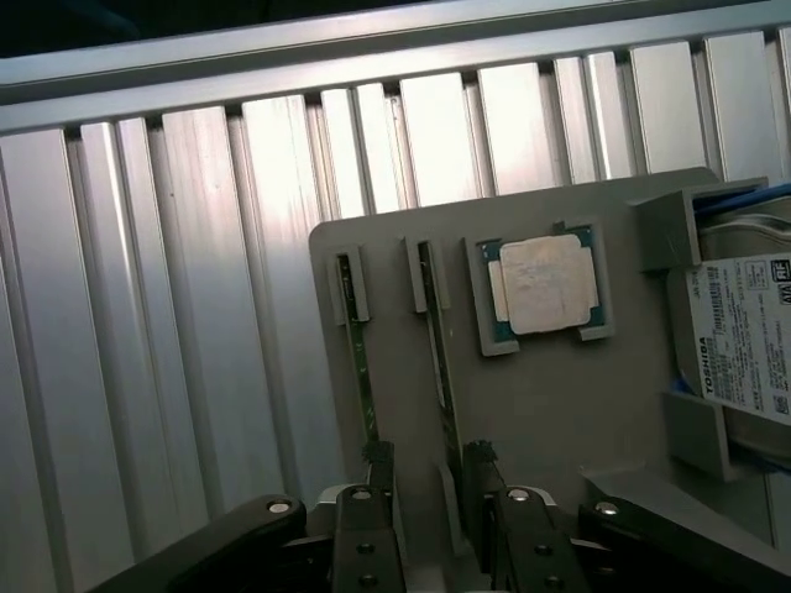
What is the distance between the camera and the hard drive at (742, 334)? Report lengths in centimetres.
18.8 cm

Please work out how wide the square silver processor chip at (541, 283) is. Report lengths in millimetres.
49 mm

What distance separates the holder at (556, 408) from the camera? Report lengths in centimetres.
23.9 cm

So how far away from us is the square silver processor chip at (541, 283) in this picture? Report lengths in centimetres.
22.5 cm

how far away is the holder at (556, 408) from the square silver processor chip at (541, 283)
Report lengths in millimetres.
64 mm

